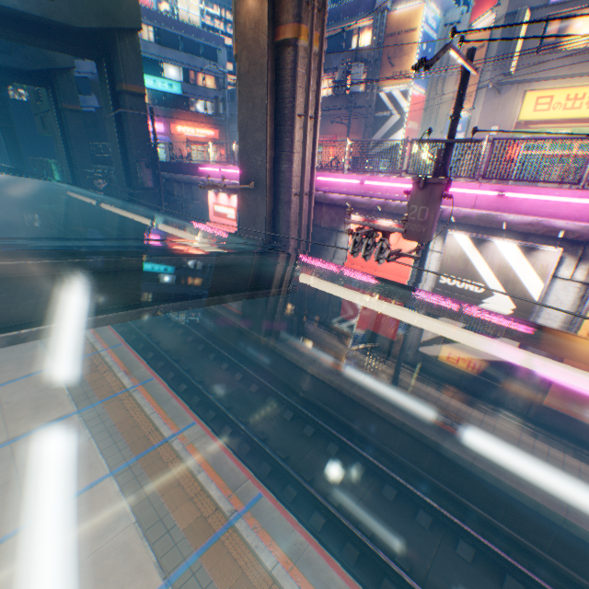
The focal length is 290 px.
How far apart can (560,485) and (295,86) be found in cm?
1372

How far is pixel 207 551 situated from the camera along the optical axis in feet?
19.7

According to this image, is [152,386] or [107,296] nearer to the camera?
[107,296]

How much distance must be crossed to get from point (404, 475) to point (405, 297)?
932 cm

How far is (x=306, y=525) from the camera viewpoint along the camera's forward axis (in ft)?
25.3

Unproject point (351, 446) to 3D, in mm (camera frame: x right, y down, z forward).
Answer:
(1841, 4954, 9578)

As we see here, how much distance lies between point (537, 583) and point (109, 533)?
31.0ft

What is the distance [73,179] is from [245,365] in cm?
2809

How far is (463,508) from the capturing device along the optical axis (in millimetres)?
8359

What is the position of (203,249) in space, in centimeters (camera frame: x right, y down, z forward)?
(-58, -29, 189)

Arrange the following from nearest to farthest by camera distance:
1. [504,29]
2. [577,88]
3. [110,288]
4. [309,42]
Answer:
[110,288] → [309,42] → [577,88] → [504,29]

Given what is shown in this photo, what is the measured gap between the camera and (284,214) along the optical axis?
11.2 m

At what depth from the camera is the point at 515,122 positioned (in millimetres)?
16062

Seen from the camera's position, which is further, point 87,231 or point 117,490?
point 87,231

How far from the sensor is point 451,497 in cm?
853

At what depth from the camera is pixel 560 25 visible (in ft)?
46.9

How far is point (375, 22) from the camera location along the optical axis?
850 inches

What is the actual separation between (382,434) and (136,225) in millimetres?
20442

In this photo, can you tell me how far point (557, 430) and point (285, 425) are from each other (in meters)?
8.50

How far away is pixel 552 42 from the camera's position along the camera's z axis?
14617 millimetres

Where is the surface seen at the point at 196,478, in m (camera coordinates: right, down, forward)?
(-2.46, 4.61, 7.39)

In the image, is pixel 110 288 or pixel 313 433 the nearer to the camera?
pixel 110 288

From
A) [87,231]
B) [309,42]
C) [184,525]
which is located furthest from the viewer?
[87,231]
